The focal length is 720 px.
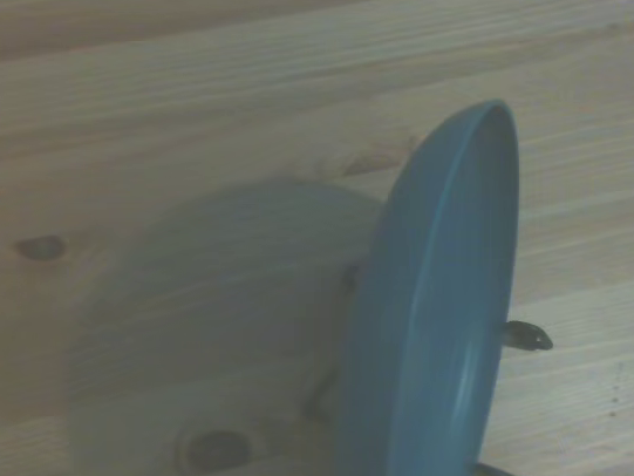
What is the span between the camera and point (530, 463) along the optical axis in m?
0.375

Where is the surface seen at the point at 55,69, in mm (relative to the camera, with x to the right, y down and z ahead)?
(-144, -93, 397)

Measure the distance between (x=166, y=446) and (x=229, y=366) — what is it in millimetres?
49

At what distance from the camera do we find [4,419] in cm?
34.9

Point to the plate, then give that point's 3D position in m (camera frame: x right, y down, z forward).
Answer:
(435, 341), at (0.058, 0.051, 0.354)

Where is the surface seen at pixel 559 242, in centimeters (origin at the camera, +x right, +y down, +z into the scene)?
(13.4, 0.2, 40.6)

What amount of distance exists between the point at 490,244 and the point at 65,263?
21.6 cm

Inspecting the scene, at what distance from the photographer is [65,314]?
36.5 cm

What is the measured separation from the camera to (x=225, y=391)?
365mm

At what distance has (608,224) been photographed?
0.412 metres

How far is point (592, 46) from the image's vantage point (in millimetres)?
438

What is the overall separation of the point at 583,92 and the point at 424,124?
97mm

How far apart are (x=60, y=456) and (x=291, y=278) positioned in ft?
0.475

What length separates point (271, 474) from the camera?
358mm

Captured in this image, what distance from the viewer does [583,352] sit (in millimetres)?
393

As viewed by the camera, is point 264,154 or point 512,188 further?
point 264,154

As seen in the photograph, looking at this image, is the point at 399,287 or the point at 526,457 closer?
the point at 399,287
